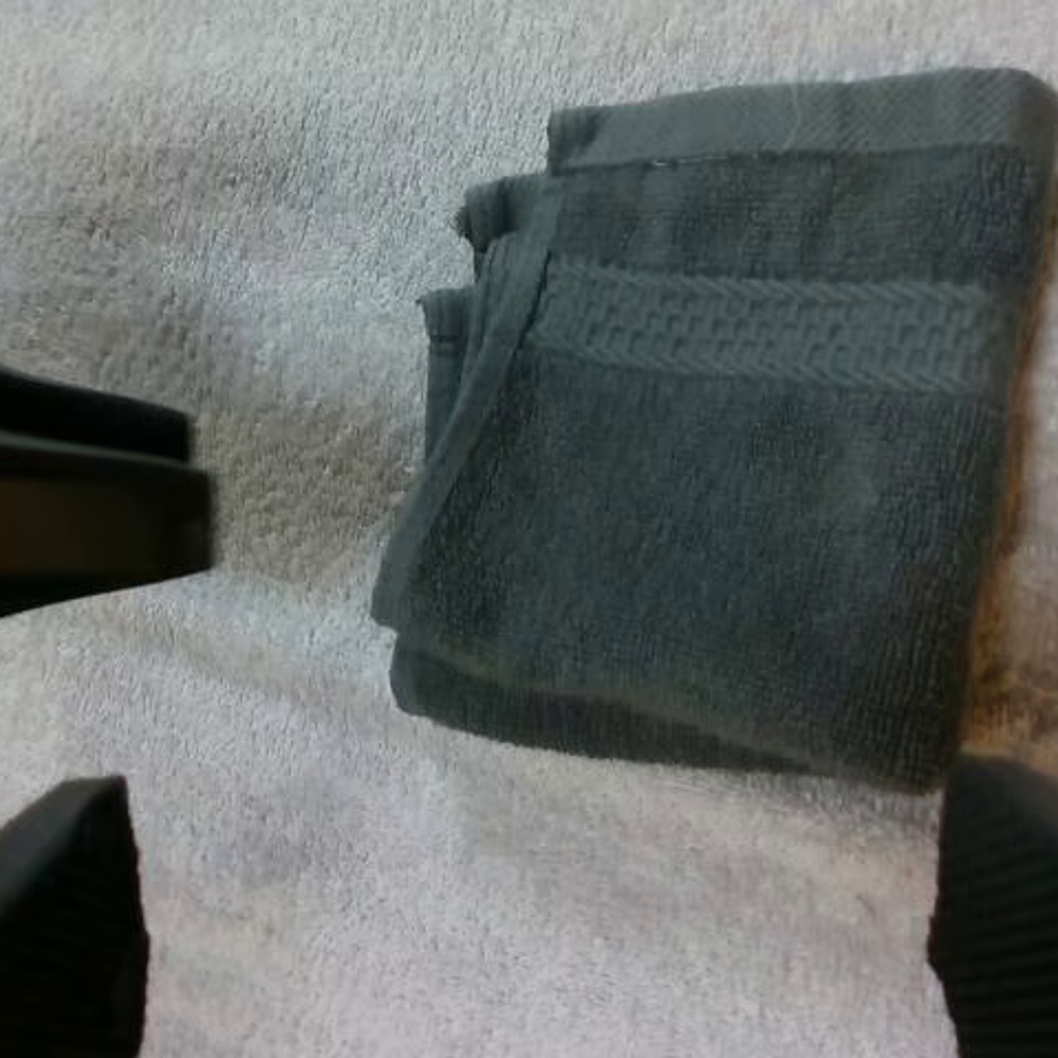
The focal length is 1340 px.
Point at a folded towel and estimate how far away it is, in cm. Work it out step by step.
Position in the image: (752, 532)
Endpoints: (655, 760), (764, 86)
Span in the image = sqrt((764 - 655)^2 + (760 - 86)^2) = 683 px
True span ≈ 17.2 cm
Distance from the camera = focal length * true span / span in the image = 1340 * 17.2 / 683 = 33.7 cm
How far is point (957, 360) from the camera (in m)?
0.30
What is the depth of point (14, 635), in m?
0.46
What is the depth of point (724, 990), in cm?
33.4
